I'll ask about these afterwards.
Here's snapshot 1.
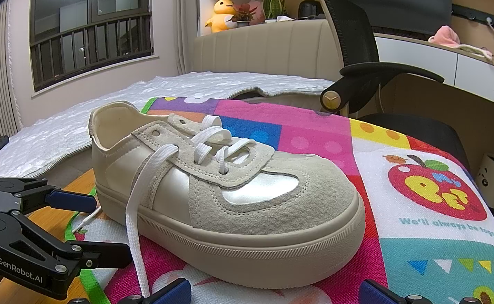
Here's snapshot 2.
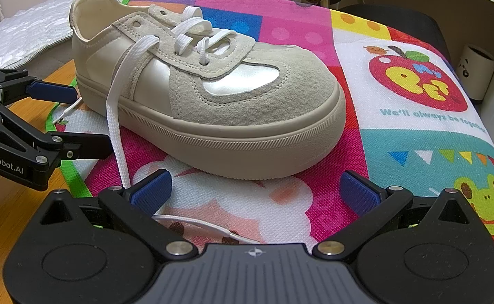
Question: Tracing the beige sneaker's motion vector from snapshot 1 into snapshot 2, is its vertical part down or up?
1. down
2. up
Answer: 2.

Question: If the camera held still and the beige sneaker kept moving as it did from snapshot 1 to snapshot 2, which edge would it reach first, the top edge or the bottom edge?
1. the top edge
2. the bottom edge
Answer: 1.

